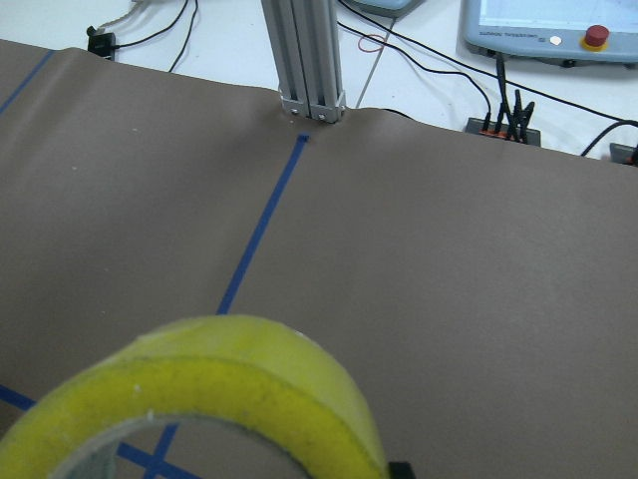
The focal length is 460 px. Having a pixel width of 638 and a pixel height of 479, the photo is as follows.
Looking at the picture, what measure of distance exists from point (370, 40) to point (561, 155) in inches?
15.42

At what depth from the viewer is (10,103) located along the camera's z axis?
1.955ft

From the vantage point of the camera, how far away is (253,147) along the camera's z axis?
51.7cm

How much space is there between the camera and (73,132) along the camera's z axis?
558 millimetres

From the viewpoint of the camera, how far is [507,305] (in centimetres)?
40.0

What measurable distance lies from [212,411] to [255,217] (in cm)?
37.1

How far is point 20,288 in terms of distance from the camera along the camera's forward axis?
1.504 feet

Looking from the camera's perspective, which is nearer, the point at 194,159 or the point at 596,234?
the point at 596,234

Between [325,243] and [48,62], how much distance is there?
0.485 meters

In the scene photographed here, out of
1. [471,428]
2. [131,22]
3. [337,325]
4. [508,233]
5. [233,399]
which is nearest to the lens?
[233,399]

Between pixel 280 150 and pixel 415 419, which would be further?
pixel 280 150

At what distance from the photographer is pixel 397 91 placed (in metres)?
0.678

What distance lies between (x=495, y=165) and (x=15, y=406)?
1.656 feet

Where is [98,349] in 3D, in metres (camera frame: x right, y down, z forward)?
(-0.201, 0.102, 0.418)

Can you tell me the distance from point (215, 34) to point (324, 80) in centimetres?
41.2

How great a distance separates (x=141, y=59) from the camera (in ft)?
2.540

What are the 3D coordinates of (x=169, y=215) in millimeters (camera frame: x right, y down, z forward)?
(-157, -24, 483)

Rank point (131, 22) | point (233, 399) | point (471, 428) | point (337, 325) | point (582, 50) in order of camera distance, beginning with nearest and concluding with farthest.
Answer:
point (233, 399) < point (471, 428) < point (337, 325) < point (582, 50) < point (131, 22)

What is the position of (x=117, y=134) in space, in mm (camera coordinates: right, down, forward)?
(-241, -124, 548)

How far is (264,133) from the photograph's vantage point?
525 mm

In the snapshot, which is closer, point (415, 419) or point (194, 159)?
point (415, 419)

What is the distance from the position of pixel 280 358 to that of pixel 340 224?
338 millimetres

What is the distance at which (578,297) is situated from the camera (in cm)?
39.7
